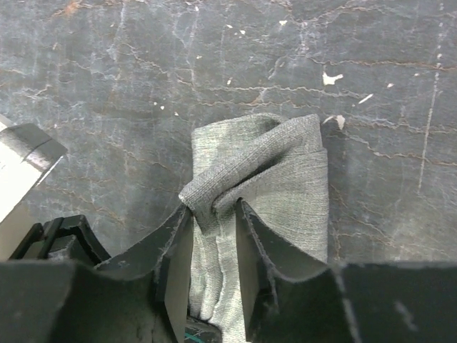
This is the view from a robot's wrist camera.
fingertips to the cloth at pixel x=258, y=151 along approach axis: 2.3 cm
the cloth at pixel x=258, y=151 sideways distance from gripper: right: 2.1 cm
